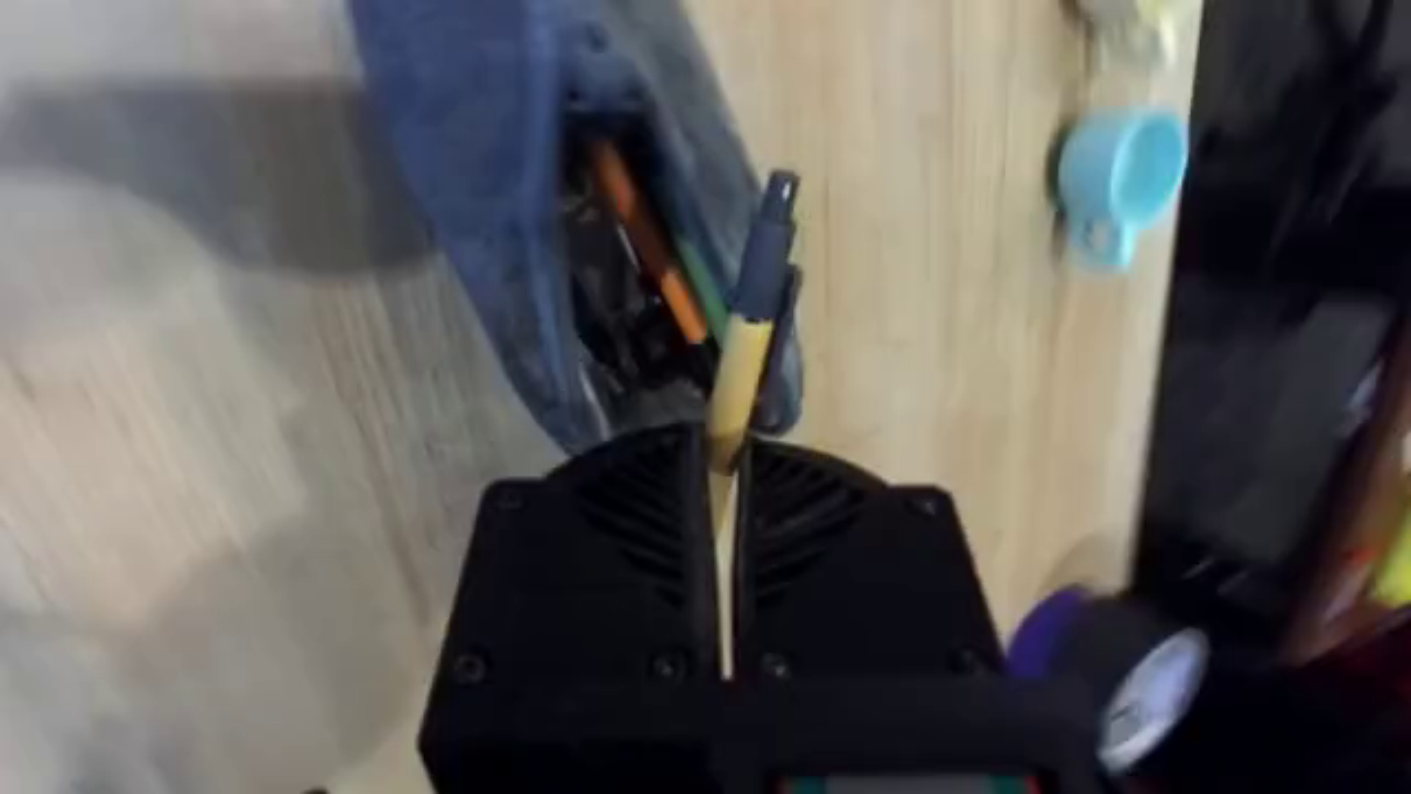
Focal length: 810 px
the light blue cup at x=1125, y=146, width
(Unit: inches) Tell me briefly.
Around 2.3 inches, I'd say.
